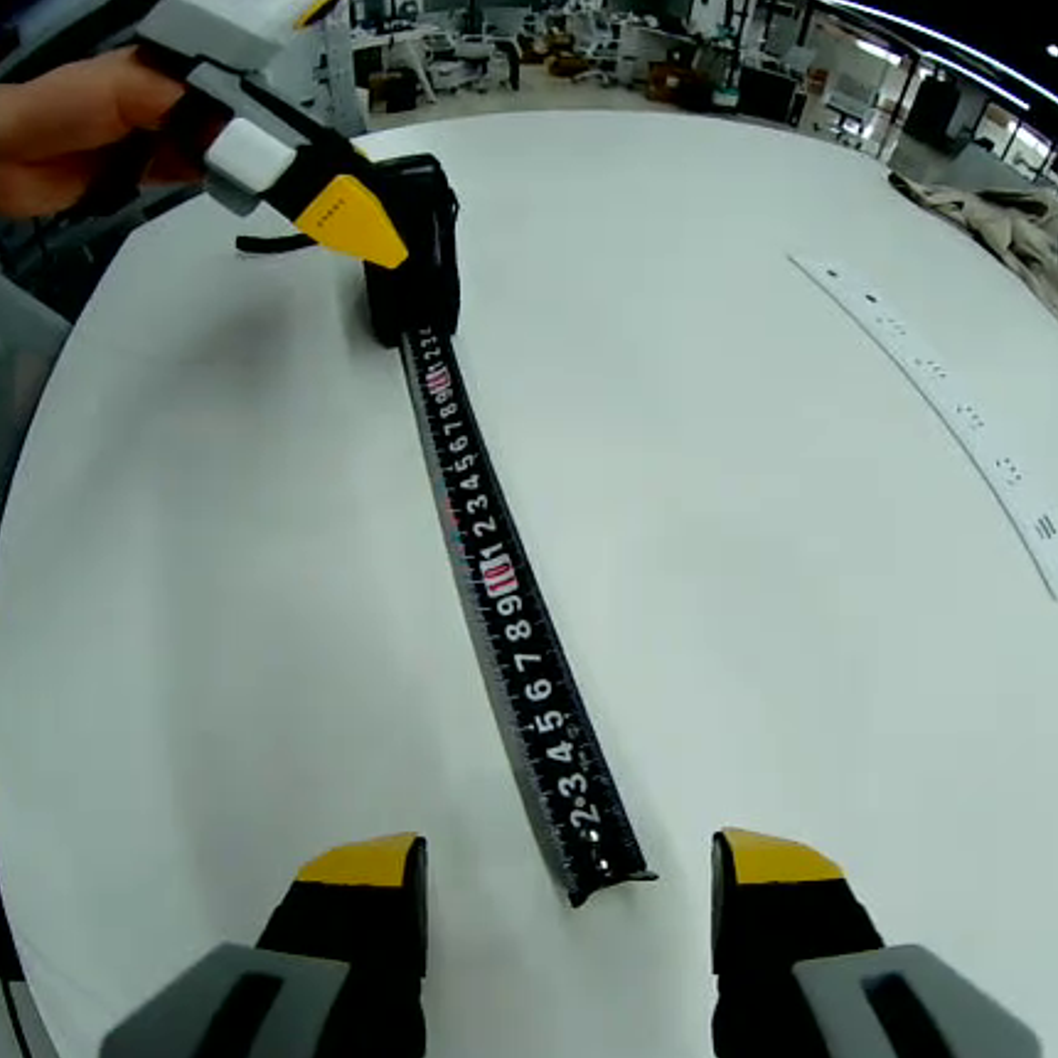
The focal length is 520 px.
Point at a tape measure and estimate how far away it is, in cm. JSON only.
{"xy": [589, 840], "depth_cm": 13.4}
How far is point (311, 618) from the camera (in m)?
0.17
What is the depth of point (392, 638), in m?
0.17
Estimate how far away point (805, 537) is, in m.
0.20
